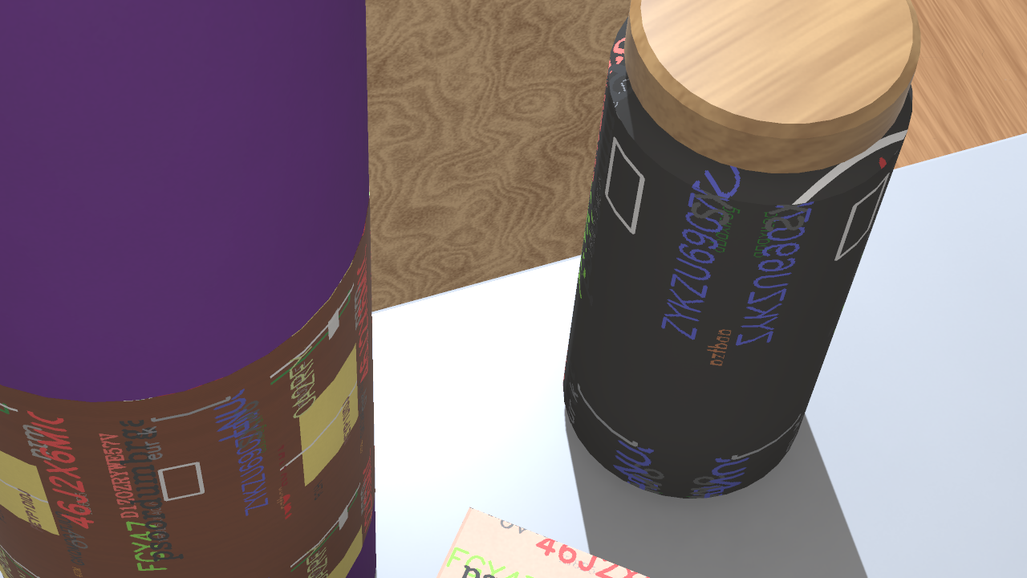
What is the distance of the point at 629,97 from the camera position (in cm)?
38.3

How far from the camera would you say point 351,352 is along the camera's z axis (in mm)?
355

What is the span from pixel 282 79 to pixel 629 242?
148 mm

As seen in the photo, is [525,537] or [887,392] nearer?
[525,537]

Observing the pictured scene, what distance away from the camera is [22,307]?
0.29m

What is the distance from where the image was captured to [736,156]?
1.201 ft

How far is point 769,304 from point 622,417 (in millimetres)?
67

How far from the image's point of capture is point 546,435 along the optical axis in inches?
19.41

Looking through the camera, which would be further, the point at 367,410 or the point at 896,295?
the point at 896,295

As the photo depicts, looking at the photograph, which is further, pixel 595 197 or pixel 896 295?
pixel 896 295

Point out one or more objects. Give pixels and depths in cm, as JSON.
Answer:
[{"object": "jar", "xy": [728, 227], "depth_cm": 38.1}]

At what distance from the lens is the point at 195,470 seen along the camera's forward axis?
1.114 feet

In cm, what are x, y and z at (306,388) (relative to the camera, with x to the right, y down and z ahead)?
(-3.7, 1.8, 34.2)

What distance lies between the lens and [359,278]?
344mm

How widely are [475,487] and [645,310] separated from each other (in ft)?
0.29

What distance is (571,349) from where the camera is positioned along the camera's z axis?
0.47 meters

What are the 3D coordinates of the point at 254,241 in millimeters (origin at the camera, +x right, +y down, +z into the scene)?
(-40, -7, 293)

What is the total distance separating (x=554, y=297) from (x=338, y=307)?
18.6cm
